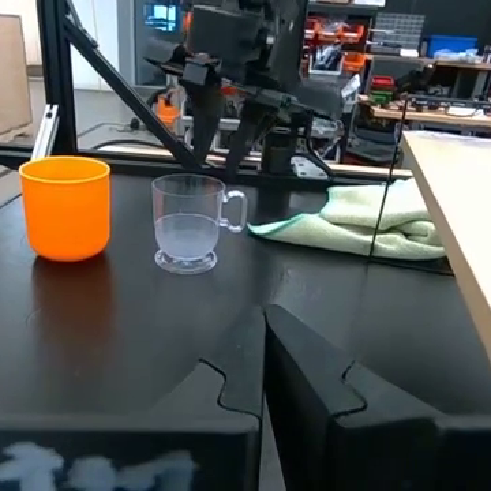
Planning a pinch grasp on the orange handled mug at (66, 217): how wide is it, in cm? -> I'd say 8.0 cm.
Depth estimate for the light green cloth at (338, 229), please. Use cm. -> Close to 52.2 cm.
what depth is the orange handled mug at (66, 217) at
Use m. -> Maybe 0.422 m.
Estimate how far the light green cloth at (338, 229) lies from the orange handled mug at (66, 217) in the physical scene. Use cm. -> Best guess: 30.5 cm.
